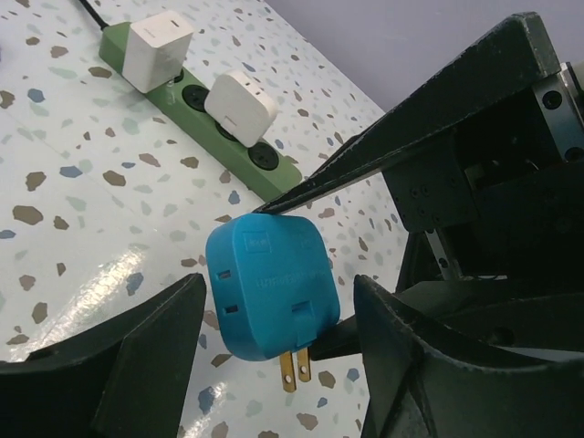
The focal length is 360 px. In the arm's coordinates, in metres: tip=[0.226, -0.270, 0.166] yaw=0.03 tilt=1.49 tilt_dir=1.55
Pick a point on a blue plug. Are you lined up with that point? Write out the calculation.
Blue plug: pixel (269, 302)
Going straight down, the gripper lands at: (278, 280)
Error right in the image ≈ -0.006 m
Error up in the image ≈ -0.013 m
Image right, in the arm's axes = (cos(yaw), sin(yaw)) = (cos(0.03), sin(0.03)) = (1.000, 0.030)
Image up, in the arm's axes = (-sin(yaw), cos(yaw)) = (-0.030, 1.000)
Move = error right × image right + error up × image up = -0.006 × (1.000, 0.030) + (-0.013) × (-0.030, 1.000) = (-0.006, -0.013) m
Goal = tip + move = (0.226, -0.270) + (-0.006, -0.013) = (0.220, -0.283) m
Distance to move = √((-0.006)² + (-0.013)²) = 0.014 m
Lined up (within 0.02 m)? 0.014 < 0.02, so yes
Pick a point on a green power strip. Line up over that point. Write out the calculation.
Green power strip: pixel (229, 151)
Going straight down, the gripper lands at: (278, 280)
Error right in the image ≈ 0.009 m (measured parallel to the ground, though from here the point appears left of the landing spot)
Error up in the image ≈ 0.208 m
Image right, in the arm's axes = (cos(yaw), sin(yaw)) = (cos(0.03), sin(0.03)) = (1.000, 0.030)
Image up, in the arm's axes = (-sin(yaw), cos(yaw)) = (-0.030, 1.000)
Move = error right × image right + error up × image up = 0.009 × (1.000, 0.030) + 0.208 × (-0.030, 1.000) = (0.003, 0.208) m
Goal = tip + move = (0.226, -0.270) + (0.003, 0.208) = (0.229, -0.062) m
Distance to move = √(0.003² + 0.208²) = 0.208 m
Lined up before the move (within 0.02 m)? 0.208 ≥ 0.02, so no
